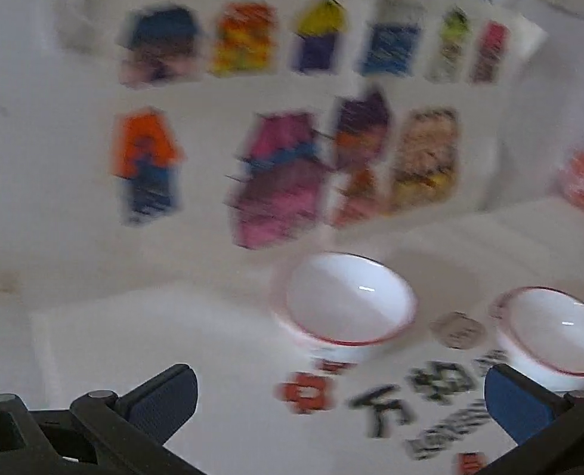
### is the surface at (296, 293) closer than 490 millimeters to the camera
yep

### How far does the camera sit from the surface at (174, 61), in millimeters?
around 251 millimeters

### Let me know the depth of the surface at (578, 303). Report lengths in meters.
around 0.277 meters

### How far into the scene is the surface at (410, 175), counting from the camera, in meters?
around 0.386 meters

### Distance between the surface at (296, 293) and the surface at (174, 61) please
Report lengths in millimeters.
around 168 millimeters

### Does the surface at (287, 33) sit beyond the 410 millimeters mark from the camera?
nope

